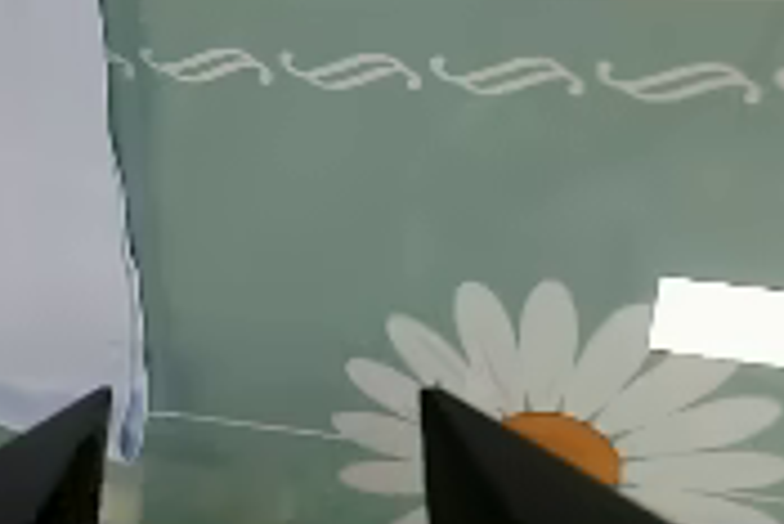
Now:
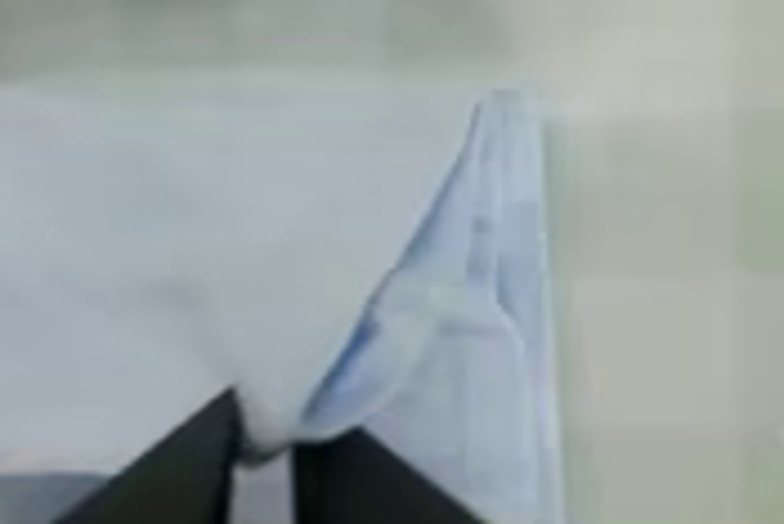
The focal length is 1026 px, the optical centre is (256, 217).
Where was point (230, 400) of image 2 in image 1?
on the gripper
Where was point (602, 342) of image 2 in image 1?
out of view
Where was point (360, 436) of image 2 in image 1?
on the gripper
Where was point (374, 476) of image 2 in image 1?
on the gripper
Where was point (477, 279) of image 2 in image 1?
out of view
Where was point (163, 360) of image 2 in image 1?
out of view
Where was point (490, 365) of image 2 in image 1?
out of view
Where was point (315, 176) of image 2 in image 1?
out of view
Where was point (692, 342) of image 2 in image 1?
out of view
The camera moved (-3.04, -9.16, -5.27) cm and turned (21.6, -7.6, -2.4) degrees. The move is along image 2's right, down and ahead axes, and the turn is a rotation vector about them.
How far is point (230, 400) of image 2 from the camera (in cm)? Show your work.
Match in image 1: it moves with the camera, so can't triangulate
Depth by eye ≈ 18.8 cm
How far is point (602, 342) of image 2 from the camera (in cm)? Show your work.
Match in image 1: out of view, so can't triangulate
Depth by eye ≈ 26.1 cm
